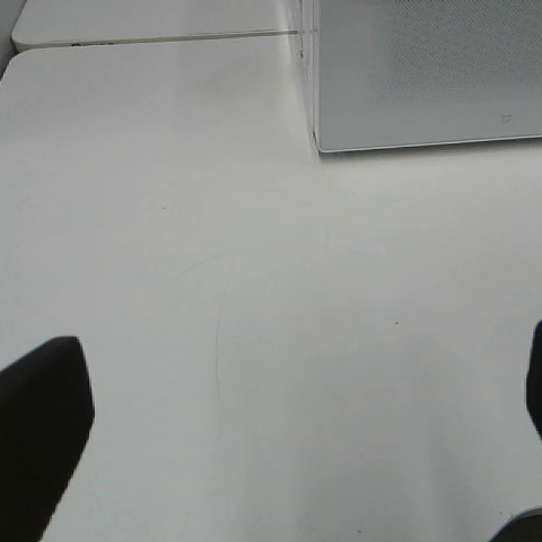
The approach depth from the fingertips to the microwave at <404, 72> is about 15 in.
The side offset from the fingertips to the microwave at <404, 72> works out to 3 in to the right.
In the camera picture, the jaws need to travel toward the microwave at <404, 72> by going up.
